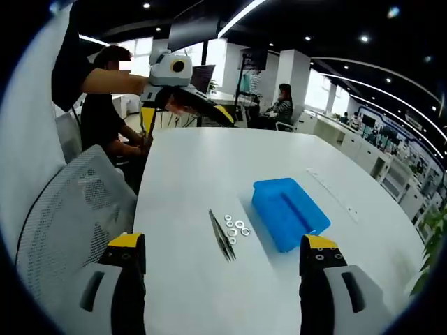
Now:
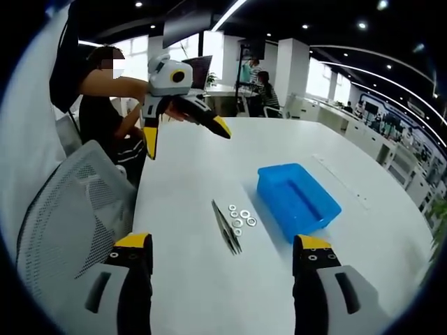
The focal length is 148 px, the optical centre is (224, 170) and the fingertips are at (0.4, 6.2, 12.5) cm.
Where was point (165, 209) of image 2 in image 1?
[164, 215]
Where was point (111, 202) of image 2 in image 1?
[108, 203]
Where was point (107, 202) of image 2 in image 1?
[104, 203]
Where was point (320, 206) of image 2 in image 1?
[311, 219]
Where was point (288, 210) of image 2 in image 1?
[281, 222]
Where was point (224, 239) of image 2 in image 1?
[219, 247]
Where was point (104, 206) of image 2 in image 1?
[101, 207]
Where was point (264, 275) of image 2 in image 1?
[256, 281]
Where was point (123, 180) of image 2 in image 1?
[122, 183]
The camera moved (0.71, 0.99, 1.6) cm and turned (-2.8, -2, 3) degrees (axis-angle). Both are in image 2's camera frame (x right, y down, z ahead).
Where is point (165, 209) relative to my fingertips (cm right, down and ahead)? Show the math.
Same point in image 1: (164, 215)
Lens distortion: small
Without the rotation = (164, 215) rotated by (2.8, 2, -3) degrees = (173, 210)
Parallax in x = 173 - 165 = 8 px, too small to triangulate
Estimated depth: about 26.6 cm
Right of the camera: about -11.5 cm
Down from the camera: about 7.6 cm
From the fingertips = (right, down, depth) - fingertips = (-11.5, 7.6, 26.6) - (0.4, 6.2, 12.5) = (-11.9, 1.4, 14.1) cm
If I closed now, would that point be between the fingertips? no
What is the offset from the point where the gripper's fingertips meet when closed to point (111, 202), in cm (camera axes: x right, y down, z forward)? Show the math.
Same point in image 1: (108, 203)
Lens distortion: too large to triangulate
Estimated depth: about 22.8 cm
Right of the camera: about -22.7 cm
Down from the camera: about 6.4 cm
From the fingertips = (right, down, depth) - fingertips = (-22.7, 6.4, 22.8) - (0.4, 6.2, 12.5) = (-23.1, 0.2, 10.3) cm
If I closed now, would that point be between the fingertips? no
